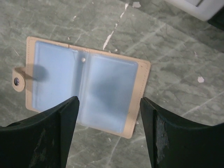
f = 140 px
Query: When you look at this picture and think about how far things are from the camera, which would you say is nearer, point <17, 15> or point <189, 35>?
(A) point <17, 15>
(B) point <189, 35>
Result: (B) point <189, 35>
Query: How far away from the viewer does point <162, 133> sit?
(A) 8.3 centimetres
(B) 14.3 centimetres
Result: (A) 8.3 centimetres
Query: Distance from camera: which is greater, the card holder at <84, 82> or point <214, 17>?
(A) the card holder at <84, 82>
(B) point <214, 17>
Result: (A) the card holder at <84, 82>
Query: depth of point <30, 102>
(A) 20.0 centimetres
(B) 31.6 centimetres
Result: (A) 20.0 centimetres
